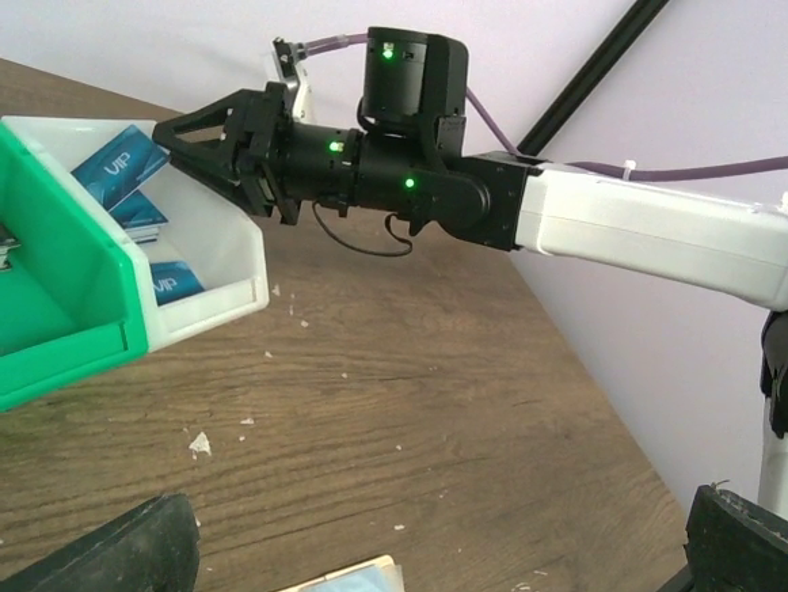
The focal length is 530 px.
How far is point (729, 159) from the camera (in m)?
0.750
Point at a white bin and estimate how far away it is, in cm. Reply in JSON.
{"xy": [209, 234], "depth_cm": 45.9}
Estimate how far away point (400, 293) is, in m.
0.661
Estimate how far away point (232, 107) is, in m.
0.379
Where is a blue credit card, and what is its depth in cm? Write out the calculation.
Pixel: (128, 159)
Edges: (103, 145), (138, 186)
Apparent span = sqrt((138 - 103)^2 + (186 - 145)^2) = 54 px
Actual span ≈ 4.2 cm
Distance from the camera = focal length * actual span / apparent span = 530 * 4.2 / 54 = 41.2 cm
